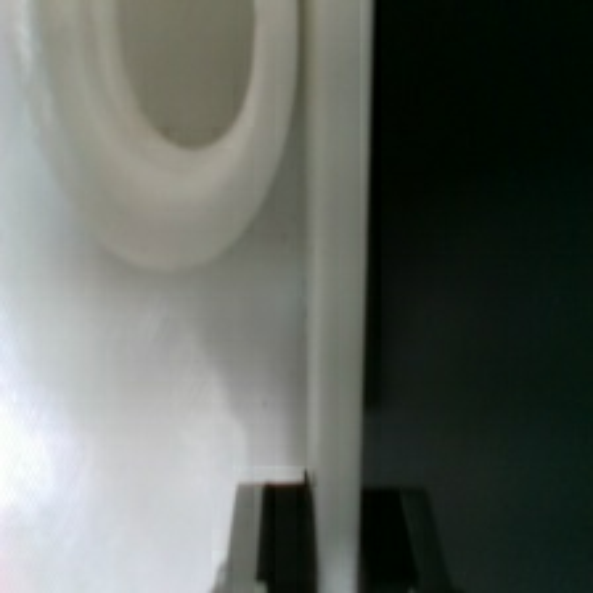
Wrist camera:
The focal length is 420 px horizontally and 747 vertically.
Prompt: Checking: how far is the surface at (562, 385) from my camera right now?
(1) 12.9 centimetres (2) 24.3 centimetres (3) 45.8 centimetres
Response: (1) 12.9 centimetres

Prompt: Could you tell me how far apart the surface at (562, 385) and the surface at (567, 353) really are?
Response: 0.6 centimetres

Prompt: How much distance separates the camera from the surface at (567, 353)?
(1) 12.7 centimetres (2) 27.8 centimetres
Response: (1) 12.7 centimetres

